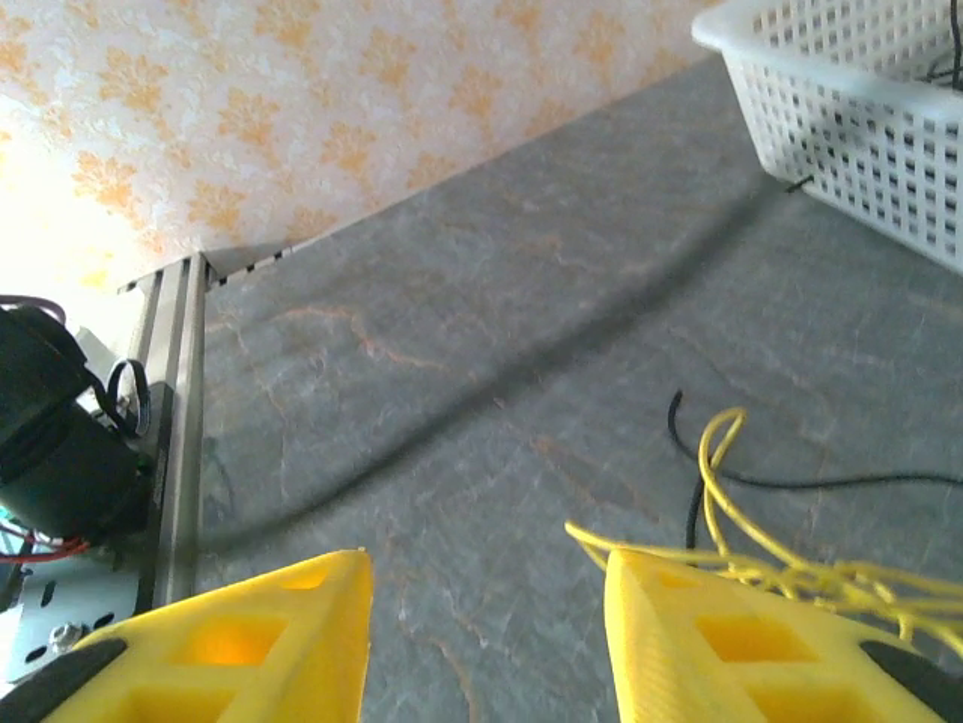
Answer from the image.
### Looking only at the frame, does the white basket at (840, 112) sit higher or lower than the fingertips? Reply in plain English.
The white basket at (840, 112) is higher in the frame.

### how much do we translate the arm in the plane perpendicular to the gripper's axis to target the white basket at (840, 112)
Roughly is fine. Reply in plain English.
Move 173 mm right and 55 mm up to align with the white basket.

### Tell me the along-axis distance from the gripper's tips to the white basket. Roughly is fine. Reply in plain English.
Estimated 242 mm.

